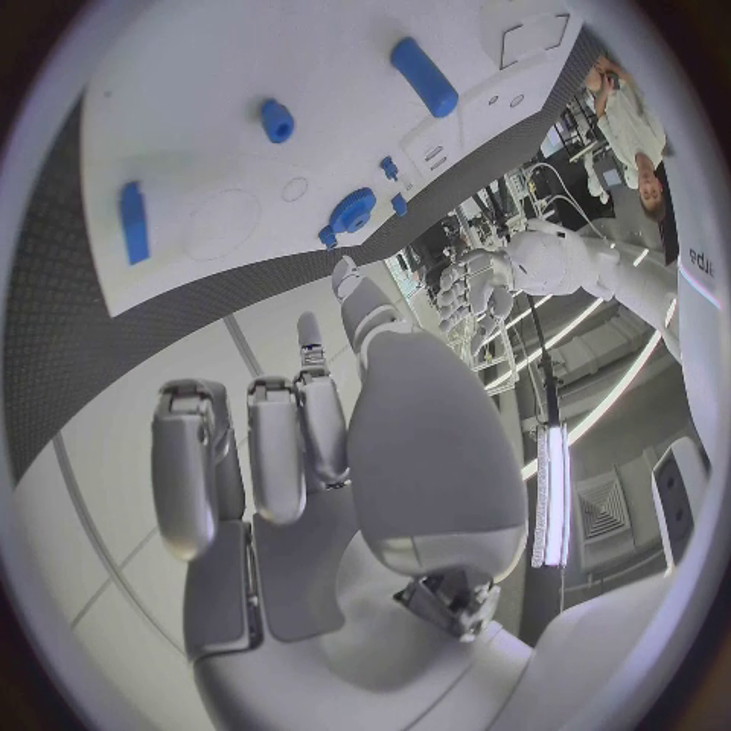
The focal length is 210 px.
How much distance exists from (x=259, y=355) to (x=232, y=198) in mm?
1017

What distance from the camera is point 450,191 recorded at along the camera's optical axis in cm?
38.3

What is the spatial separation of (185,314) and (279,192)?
153 mm

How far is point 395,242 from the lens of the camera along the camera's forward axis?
0.584 metres

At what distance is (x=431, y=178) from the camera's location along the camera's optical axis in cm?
27.3

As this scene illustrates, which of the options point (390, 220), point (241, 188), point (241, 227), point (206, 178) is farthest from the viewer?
point (390, 220)

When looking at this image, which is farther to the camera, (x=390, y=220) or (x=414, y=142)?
(x=390, y=220)

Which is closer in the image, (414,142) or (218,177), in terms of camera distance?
(218,177)

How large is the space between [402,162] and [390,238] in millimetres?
332

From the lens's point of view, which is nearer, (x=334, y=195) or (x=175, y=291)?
(x=175, y=291)

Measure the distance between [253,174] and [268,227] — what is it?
67 millimetres

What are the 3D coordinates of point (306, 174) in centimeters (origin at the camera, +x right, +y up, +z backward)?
(-4.1, 12.2, -13.4)

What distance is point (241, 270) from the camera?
0.203m

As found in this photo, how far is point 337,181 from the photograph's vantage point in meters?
0.166

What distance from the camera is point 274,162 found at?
0.103 metres

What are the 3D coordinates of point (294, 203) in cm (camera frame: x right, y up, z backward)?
(-5.7, 11.7, -15.9)

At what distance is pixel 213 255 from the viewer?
140 millimetres

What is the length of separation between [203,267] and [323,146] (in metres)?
0.127

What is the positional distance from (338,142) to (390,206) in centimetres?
20.7

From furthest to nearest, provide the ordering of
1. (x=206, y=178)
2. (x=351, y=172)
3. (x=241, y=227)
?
(x=351, y=172)
(x=241, y=227)
(x=206, y=178)

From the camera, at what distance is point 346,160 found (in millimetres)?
144

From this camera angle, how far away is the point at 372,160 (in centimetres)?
16.2

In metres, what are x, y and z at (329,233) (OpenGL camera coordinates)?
(-0.036, 0.133, -0.238)
